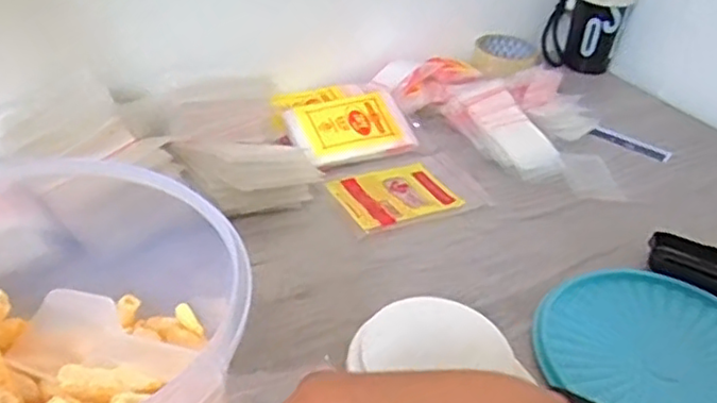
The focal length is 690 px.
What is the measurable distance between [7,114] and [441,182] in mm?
437

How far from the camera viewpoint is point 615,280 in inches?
25.44

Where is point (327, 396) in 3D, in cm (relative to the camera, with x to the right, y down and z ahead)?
(-1.3, 8.0, 28.6)

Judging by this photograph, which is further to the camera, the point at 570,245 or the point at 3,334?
the point at 570,245

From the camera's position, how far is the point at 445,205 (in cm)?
71.9

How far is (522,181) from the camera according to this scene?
76.5 cm

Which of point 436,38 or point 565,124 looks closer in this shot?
point 565,124

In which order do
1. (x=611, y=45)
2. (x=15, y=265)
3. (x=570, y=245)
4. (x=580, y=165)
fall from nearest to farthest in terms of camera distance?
(x=15, y=265) < (x=570, y=245) < (x=580, y=165) < (x=611, y=45)

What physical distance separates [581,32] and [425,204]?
1.423 ft

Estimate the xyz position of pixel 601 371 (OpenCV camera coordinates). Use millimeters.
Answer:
(198, 138, 569)

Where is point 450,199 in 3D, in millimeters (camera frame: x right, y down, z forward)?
(97, -2, 727)

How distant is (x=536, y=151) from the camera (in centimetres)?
77.6

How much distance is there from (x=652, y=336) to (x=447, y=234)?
0.200 meters

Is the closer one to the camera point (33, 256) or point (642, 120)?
point (33, 256)

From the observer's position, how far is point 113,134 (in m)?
0.658

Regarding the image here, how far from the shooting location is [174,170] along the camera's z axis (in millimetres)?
638

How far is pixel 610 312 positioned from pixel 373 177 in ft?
0.904

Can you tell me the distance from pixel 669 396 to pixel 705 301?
125mm

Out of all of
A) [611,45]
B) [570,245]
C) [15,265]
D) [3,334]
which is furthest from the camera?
[611,45]

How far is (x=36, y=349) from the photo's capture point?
444 millimetres

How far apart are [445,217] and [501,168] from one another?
123 millimetres

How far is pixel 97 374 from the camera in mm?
380

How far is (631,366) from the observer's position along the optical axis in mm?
576
